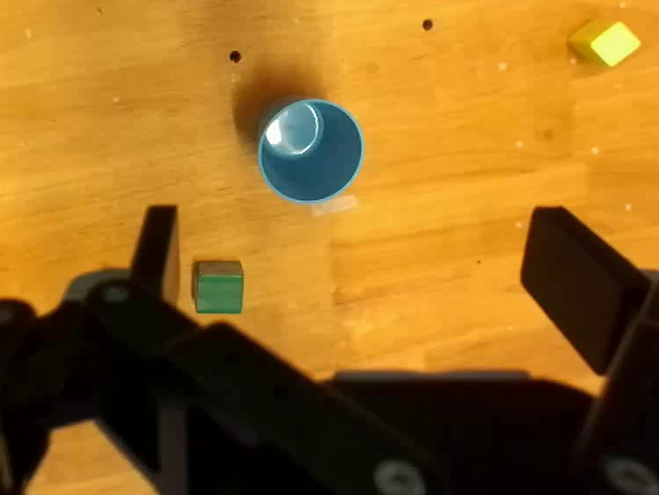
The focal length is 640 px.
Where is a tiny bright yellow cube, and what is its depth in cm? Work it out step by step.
Pixel: (609, 44)
Endpoints: (587, 22), (620, 63)
Size in pixels = √((620 − 587)² + (63 − 22)²) = 53 px
Physical size ≈ 4.6 cm
Distance from the camera = focal length × physical size / size in pixels = 640 × 4.6 / 53 = 55.5 cm
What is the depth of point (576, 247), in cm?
13.9
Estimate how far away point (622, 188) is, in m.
0.630
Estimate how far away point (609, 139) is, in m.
0.615
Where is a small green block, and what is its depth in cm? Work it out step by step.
Pixel: (219, 293)
Endpoints: (192, 287), (244, 287)
Size in pixels = 244 − 192 = 52 px
Physical size ≈ 4.8 cm
Distance from the camera = focal length × physical size / size in pixels = 640 × 4.8 / 52 = 59.1 cm
